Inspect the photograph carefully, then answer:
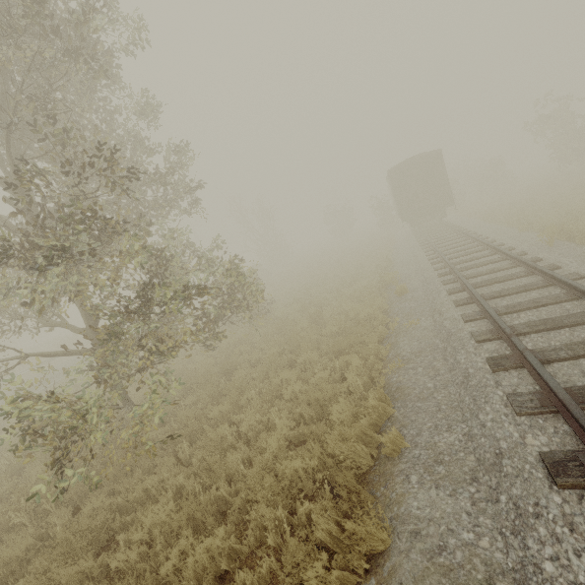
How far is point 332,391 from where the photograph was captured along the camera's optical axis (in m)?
6.30

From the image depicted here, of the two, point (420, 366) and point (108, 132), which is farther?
point (108, 132)

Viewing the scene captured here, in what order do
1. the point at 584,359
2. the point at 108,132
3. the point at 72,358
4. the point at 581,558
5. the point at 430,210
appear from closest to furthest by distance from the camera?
the point at 581,558, the point at 584,359, the point at 108,132, the point at 430,210, the point at 72,358

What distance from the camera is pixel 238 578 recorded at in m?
3.65

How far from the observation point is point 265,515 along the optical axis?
4.03 metres

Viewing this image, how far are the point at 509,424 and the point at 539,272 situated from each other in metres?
5.58

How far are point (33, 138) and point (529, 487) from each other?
11.4 meters

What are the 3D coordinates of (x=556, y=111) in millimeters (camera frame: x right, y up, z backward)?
(20120, 13708, -24580)

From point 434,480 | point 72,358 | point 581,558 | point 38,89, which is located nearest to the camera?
point 581,558

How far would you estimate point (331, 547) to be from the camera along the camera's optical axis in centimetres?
341

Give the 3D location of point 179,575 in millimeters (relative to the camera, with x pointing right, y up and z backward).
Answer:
(-1474, -3702, -4000)

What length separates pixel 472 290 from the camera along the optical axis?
301 inches

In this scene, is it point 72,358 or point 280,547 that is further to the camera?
point 72,358

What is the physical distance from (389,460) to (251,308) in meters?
6.07

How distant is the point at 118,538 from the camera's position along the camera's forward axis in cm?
477

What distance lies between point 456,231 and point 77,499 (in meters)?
18.8

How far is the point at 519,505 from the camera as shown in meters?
2.83

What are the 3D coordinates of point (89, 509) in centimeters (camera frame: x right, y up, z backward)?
(-352, -376, -531)

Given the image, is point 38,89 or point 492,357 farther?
point 38,89

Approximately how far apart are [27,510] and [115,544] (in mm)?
2196

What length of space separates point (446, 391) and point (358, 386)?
211cm

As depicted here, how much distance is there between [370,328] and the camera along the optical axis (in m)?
9.12

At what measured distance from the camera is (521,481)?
9.91ft
